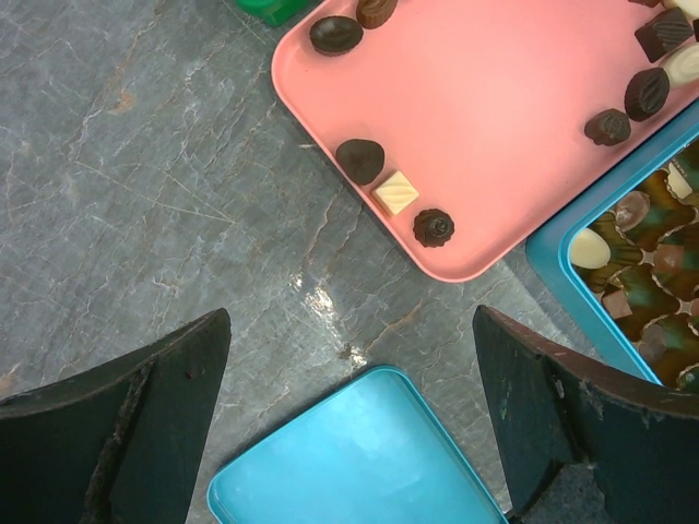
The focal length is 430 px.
Horizontal move in the image needed to bring the pink tray at (476, 95) to the dark chocolate at (649, 87): right.
In image terms, the vertical direction the blue lid must move to reach the white square chocolate at (397, 191) is up.
Toward the dark chocolate at (649, 87), the white square chocolate at (397, 191) must move in the image in this vertical direction: up.
Given the location of the white square chocolate at (397, 191), the move that brings the pink tray at (476, 95) there in camera terms is 0.060 meters left, 0.073 meters down and 0.010 meters back.
